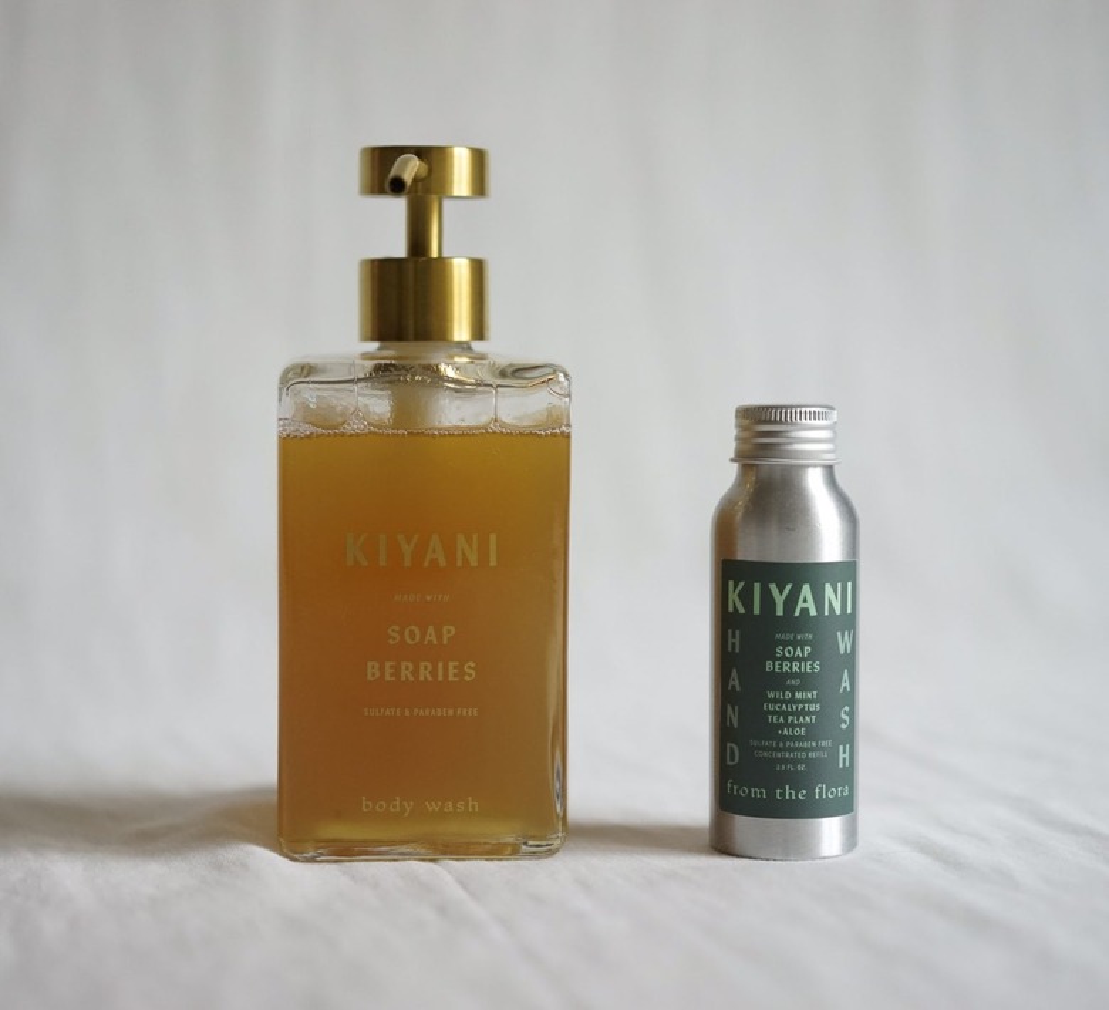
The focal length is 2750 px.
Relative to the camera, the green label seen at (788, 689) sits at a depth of 70.1 centimeters.
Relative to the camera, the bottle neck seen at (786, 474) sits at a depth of 69.7 centimeters.
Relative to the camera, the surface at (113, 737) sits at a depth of 85.3 centimeters.
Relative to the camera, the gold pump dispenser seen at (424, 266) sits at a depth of 69.5 centimeters.
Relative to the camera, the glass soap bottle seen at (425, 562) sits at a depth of 69.9 centimeters.
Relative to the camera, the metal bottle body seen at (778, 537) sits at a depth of 69.7 centimeters.
